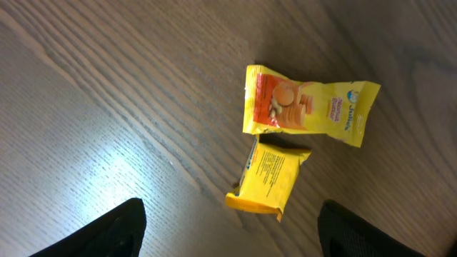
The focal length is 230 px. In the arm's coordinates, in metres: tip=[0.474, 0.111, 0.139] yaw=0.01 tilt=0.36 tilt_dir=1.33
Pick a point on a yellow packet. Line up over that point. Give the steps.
Yellow packet: at (293, 107)
Going straight down, the gripper lands at: (216, 146)
Gap right in the image: about 0.069 m
Gap up in the image: about 0.040 m
Image right, in the arm's axes = (cos(yaw), sin(yaw)) = (cos(0.01), sin(0.01)) = (1.000, 0.010)
Image up, in the arm's axes = (-sin(yaw), cos(yaw)) = (-0.010, 1.000)
Move = gap right * image right + gap up * image up = 0.069 * (1.000, 0.010) + 0.040 * (-0.010, 1.000) = (0.069, 0.041) m
Goal = tip + move = (0.474, 0.111) + (0.069, 0.041) = (0.543, 0.152) m
Distance to move = sqrt(0.069^2 + 0.041^2) = 0.080 m
Lined up already (within 0.02 m)? 0.080 >= 0.02, so no
